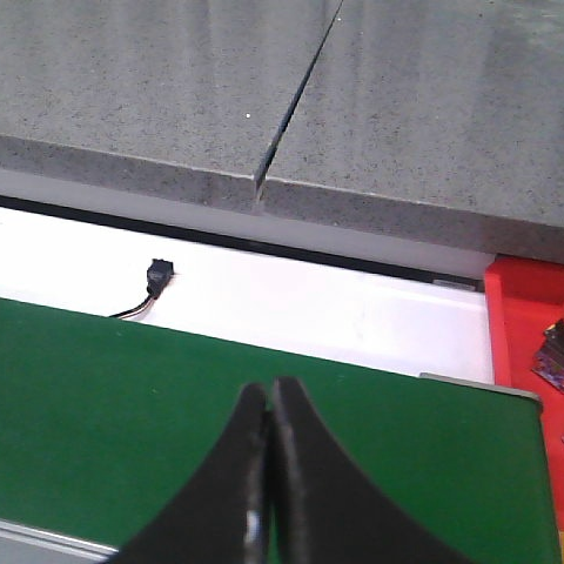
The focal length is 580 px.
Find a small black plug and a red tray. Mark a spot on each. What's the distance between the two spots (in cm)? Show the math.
Small black plug: pixel (160, 270), depth ~ 53.5 cm
Red tray: pixel (525, 290), depth ~ 53.0 cm
Gap across the image ~ 33.5 cm
Depth gap = 53.5 - 53.0 = 0.5 cm
Total distance = sqrt(gap across the image**2 + depth gap**2) = sqrt(33.5**2 + 0.5**2) = 33.5 cm
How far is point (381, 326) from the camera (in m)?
0.513
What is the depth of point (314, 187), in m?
0.504
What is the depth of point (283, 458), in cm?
8.5
